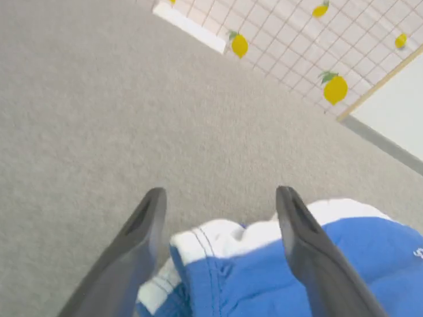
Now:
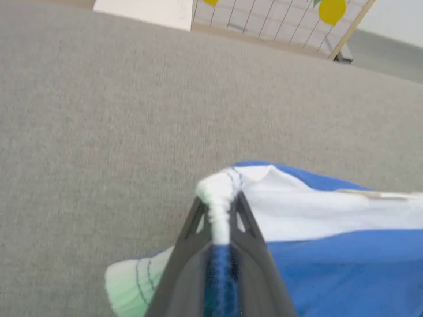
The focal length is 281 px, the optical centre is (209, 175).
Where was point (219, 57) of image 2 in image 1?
[255, 83]
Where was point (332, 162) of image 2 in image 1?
[328, 184]
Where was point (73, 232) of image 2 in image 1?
[125, 159]
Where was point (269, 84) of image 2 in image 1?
[289, 115]
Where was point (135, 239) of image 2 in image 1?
[172, 182]
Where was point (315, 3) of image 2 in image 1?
[323, 82]
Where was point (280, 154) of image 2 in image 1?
[291, 164]
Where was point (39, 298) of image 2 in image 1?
[86, 197]
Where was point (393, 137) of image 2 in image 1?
[376, 185]
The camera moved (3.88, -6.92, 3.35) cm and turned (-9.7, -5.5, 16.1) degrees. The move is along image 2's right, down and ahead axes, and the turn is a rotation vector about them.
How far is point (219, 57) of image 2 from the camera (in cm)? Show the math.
Match in image 1: (255, 83)
Lens distortion: small
Without the rotation = (255, 83) rotated by (9.7, 5.5, -16.1) degrees = (250, 11)
Parallax in y = 11 - 57 = -46 px
Pixels from centre = 11 - 175 = -164 px
Depth = (focal length · move down - pixels from centre · move ahead) / parallax = (281 · (-6.92) - (-164) · 3.35) / (-46) = (-1944.52 - (-549.4)) / (-46) = -1395.12 / (-46) = 30.3 cm
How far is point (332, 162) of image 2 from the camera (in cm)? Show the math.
Match in image 1: (328, 184)
Lens distortion: small
Without the rotation = (328, 184) rotated by (9.7, 5.5, -16.1) degrees = (354, 96)
Parallax in y = 96 - 162 = -66 px
Pixels from centre = 96 - 175 = -79 px
Depth = (focal length · move down - pixels from centre · move ahead) / parallax = (281 · (-6.92) - (-79) · 3.35) / (-66) = (-1944.52 - (-264.65)) / (-66) = -1679.87 / (-66) = 25.5 cm
